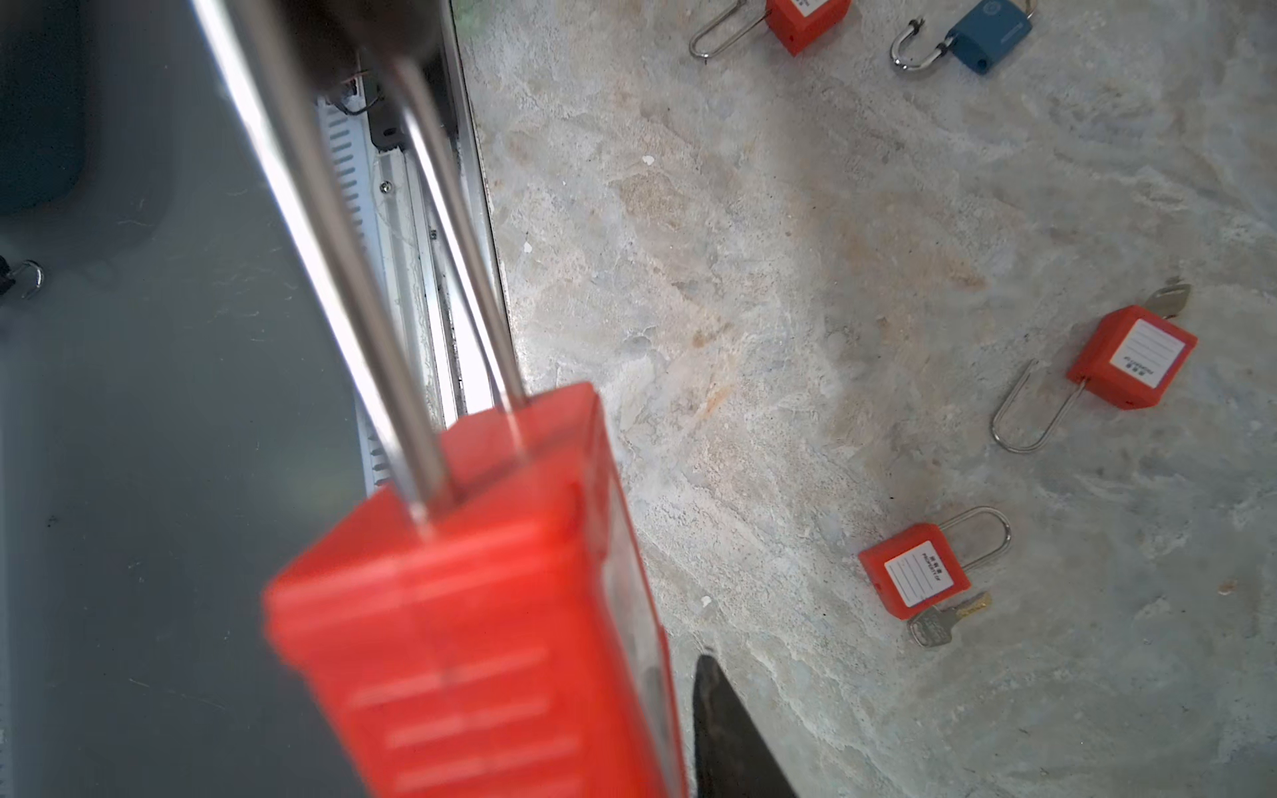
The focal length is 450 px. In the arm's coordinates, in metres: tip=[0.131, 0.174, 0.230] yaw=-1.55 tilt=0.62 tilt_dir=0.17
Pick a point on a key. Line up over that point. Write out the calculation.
Key: pixel (934, 628)
Where the gripper would land: (645, 556)
Gap right in the image ≈ 0.184 m
Gap up in the image ≈ -0.040 m
Image right, in the arm's axes = (cos(yaw), sin(yaw)) = (cos(-1.55), sin(-1.55)) = (0.021, -1.000)
Image up, in the arm's axes = (-sin(yaw), cos(yaw)) = (1.000, 0.021)
Move = gap right × image right + gap up × image up = 0.184 × (0.021, -1.000) + (-0.040) × (1.000, 0.021) = (-0.036, -0.185) m
New position = tip + move = (0.131, 0.174) + (-0.036, -0.185) = (0.095, -0.011) m
Length of the move = √((-0.036)² + (-0.185)²) = 0.188 m
Already lined up (within 0.02 m)? 0.188 ≥ 0.02, so no
